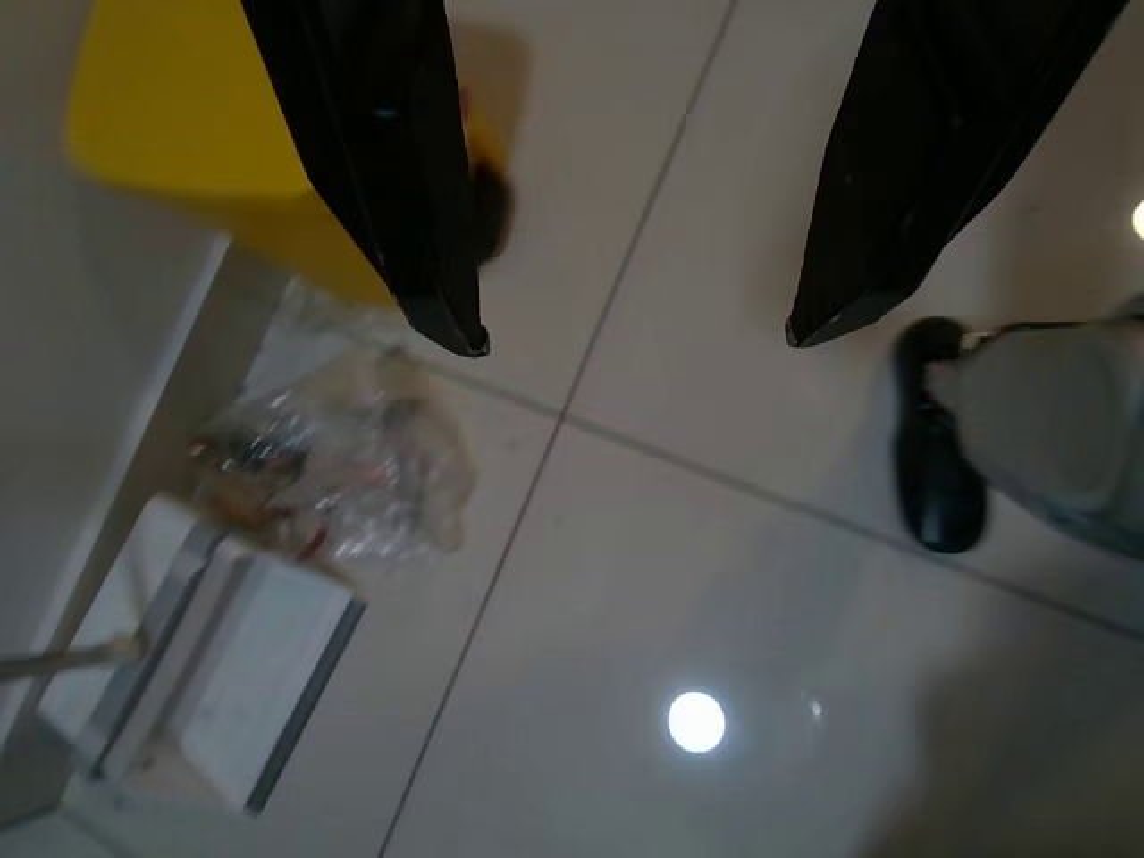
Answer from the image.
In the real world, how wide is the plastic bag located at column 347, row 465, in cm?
Around 21.7 cm across.
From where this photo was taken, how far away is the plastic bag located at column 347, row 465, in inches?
25.0 in.
